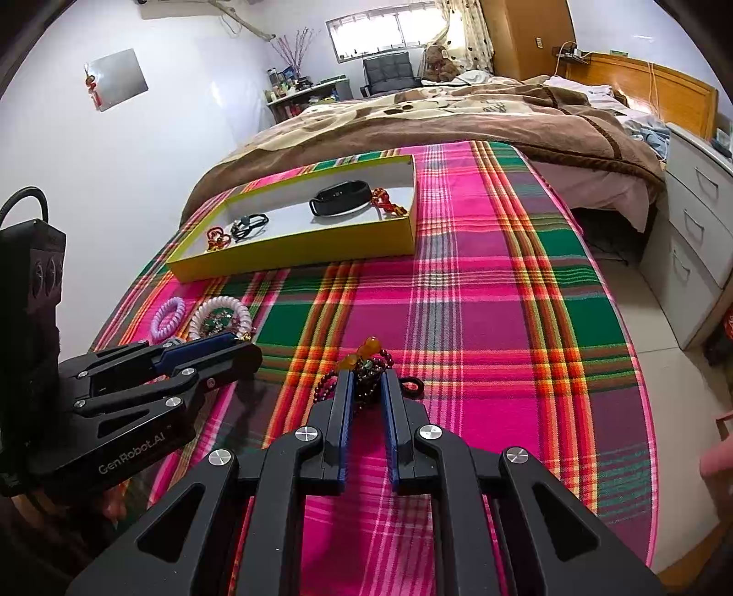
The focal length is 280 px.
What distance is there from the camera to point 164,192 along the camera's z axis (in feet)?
4.211

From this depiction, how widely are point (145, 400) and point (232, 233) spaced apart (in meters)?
0.289

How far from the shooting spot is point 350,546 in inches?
3.66

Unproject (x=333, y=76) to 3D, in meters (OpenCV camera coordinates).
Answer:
(-0.316, -2.378, 2.161)

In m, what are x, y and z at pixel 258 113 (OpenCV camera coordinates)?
(-0.981, -1.805, 2.019)

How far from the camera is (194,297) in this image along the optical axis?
0.859 feet

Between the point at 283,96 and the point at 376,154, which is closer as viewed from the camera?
the point at 376,154

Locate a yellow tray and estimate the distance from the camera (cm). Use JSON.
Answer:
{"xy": [293, 250], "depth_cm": 22.8}

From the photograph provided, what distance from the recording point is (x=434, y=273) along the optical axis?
0.196 metres

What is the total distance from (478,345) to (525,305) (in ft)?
0.144

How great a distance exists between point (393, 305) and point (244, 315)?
0.111 m

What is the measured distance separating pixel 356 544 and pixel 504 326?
0.140m

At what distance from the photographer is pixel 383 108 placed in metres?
0.978

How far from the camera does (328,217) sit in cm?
28.6

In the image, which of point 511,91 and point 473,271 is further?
point 511,91

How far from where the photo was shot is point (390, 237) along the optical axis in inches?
8.04

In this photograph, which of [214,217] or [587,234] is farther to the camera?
[587,234]

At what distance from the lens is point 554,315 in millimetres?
145

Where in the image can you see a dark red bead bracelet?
(367, 372)
